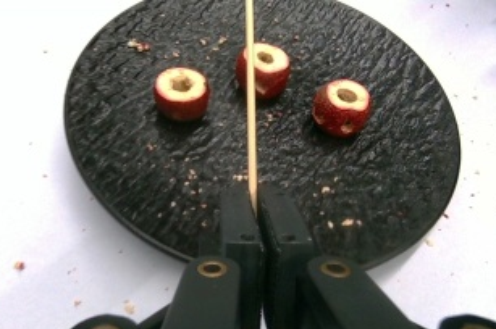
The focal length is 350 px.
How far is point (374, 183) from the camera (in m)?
0.176
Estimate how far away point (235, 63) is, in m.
0.220
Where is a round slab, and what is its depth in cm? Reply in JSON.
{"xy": [370, 183], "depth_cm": 17.6}
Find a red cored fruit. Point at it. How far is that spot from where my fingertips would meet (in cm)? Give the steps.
Where the fingertips would meet: pixel (245, 217), depth ≈ 11.4 cm
Red cored fruit: pixel (180, 87), depth ≈ 18.9 cm
Ahead = object depth - fingertip depth = 18.9 - 11.4 = 7.5 cm
Right of the fingertips ≈ -2.9 cm
Down from the fingertips ≈ -6.5 cm
Straight-line distance = √(ahead² + right² + down²) = √(7.5² + (-2.9)² + (-6.5)²) = 10.3 cm
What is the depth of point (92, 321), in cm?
6.2
